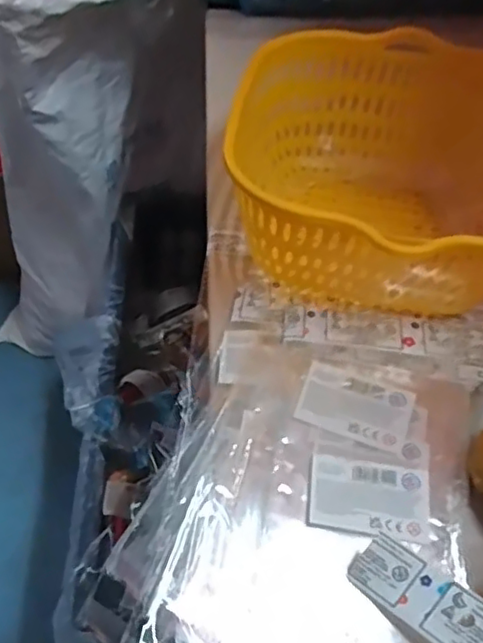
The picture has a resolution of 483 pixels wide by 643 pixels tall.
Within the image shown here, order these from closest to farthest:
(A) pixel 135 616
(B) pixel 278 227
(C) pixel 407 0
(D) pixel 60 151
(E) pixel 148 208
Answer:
(A) pixel 135 616 < (B) pixel 278 227 < (C) pixel 407 0 < (D) pixel 60 151 < (E) pixel 148 208

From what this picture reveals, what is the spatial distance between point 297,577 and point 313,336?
0.14 m

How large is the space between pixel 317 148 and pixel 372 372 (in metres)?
0.19

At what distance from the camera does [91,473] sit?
66.3cm

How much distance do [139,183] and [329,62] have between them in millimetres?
501

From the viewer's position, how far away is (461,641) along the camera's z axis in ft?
0.90

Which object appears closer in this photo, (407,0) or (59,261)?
(407,0)

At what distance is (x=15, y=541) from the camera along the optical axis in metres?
0.97

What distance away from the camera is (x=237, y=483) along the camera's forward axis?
0.33 meters

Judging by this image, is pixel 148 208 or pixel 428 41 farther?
pixel 148 208

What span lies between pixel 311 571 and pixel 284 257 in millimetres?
169

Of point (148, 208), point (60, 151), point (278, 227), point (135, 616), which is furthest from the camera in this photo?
point (148, 208)

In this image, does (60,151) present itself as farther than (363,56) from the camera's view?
Yes

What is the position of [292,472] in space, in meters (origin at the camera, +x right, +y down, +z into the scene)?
(0.026, 0.080, 0.331)

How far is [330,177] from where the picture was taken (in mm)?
489

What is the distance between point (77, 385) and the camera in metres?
0.90

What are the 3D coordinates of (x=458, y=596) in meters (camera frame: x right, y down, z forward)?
(0.096, 0.123, 0.282)

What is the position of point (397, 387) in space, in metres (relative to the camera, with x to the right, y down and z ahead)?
(0.086, 0.039, 0.369)

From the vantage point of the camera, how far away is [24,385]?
118.7 cm

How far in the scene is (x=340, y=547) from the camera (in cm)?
31.2

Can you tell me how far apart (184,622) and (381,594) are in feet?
0.31

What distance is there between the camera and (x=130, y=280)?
0.86 meters

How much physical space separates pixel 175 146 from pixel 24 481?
0.62 metres
